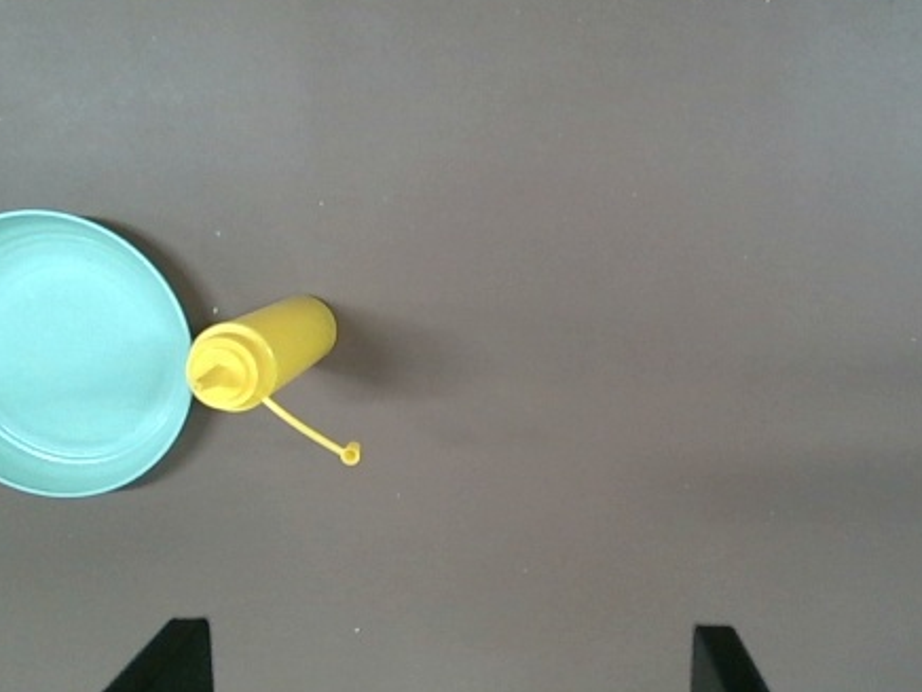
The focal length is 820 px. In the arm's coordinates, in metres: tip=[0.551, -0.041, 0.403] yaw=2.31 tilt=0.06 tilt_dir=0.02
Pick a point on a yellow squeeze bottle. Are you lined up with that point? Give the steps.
Yellow squeeze bottle: at (242, 360)
Going straight down, the gripper lands at: (513, 338)
Error right in the picture ≈ -0.135 m
Error up in the picture ≈ 0.012 m, after correcting for the viewing angle (in raw pixels, the point is below the landing spot)
Picture right, in the arm's axes = (cos(yaw), sin(yaw)) = (cos(2.31), sin(2.31)) = (-0.674, 0.739)
Picture up, in the arm's axes = (-sin(yaw), cos(yaw)) = (-0.739, -0.674)
Move = error right × picture right + error up × picture up = -0.135 × (-0.674, 0.739) + 0.012 × (-0.739, -0.674) = (0.082, -0.108) m
New position = tip + move = (0.551, -0.041) + (0.082, -0.108) = (0.633, -0.149) m
Distance to move = √(0.082² + (-0.108)²) = 0.136 m
Lined up (within 0.02 m)? 0.136 ≥ 0.02, so no
